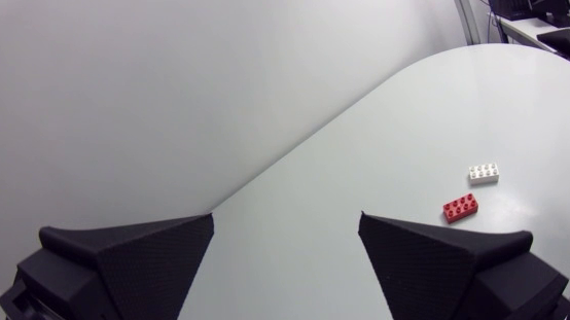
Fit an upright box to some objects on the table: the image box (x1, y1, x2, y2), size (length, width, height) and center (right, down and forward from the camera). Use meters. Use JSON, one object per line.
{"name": "red toy brick", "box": [443, 193, 478, 223], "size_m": [0.065, 0.029, 0.024], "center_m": [0.305, 0.088, 0.316]}

